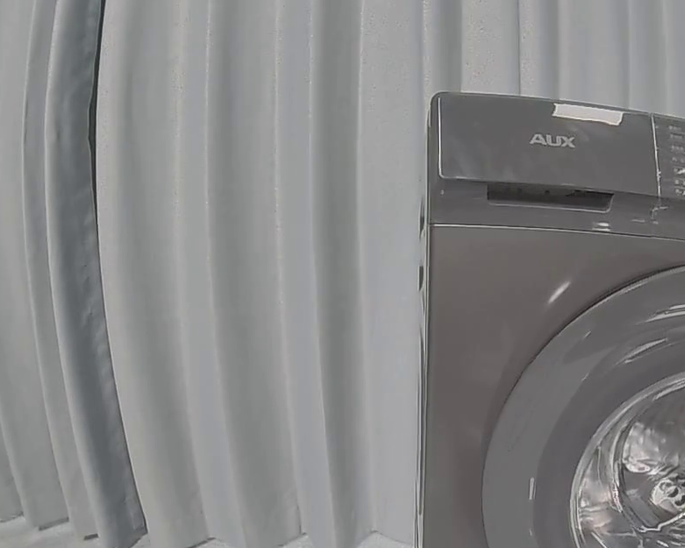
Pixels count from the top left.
the spot at pixel [20, 406] camera range = 101.2 cm
depth to the spot at pixel [224, 231] = 89.2 cm
measured depth of the spot at pixel [234, 541] = 94.8 cm
the spot at pixel [306, 438] observed depth = 92.6 cm
estimated depth of the spot at pixel [58, 350] = 95.3 cm
the spot at pixel [73, 88] distance from lens = 91.7 cm
